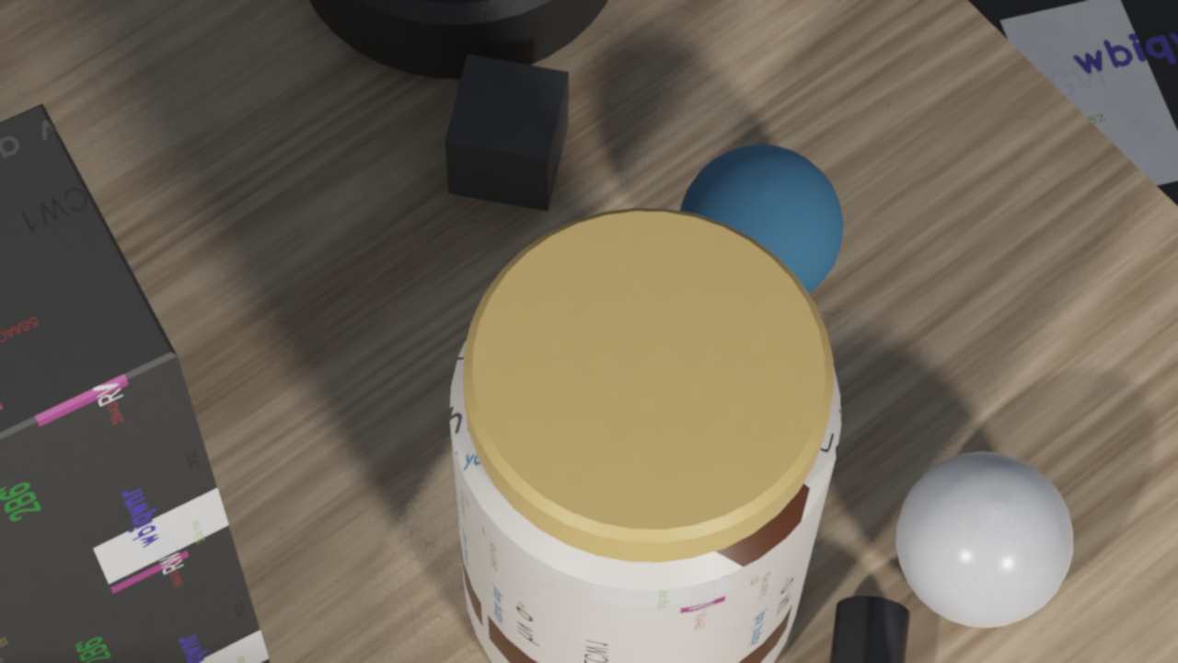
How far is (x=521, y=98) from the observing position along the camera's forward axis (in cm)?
66.0

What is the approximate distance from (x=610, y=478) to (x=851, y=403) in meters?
0.159

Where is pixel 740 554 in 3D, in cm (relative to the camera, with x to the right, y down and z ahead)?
(3.1, 4.6, 51.9)

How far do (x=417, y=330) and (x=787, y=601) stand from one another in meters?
0.140

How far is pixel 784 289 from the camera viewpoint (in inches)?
20.73

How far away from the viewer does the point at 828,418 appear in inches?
20.30

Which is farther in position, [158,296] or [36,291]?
[158,296]

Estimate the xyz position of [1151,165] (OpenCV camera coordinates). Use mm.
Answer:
(352, -104, 1568)

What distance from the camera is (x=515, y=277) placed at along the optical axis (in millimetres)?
527

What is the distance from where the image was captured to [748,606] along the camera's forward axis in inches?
21.48

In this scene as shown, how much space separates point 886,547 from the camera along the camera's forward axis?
0.634m

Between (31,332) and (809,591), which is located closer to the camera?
(31,332)

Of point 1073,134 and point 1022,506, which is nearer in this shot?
point 1022,506

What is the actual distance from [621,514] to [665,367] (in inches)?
1.34

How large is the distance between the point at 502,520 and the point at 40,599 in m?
0.096

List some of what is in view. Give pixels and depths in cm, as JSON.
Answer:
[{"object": "jar", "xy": [641, 445], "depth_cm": 51.0}, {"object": "cube", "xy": [507, 133], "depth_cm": 65.5}]

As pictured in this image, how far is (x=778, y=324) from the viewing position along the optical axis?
52.3cm

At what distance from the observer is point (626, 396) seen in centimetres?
51.5
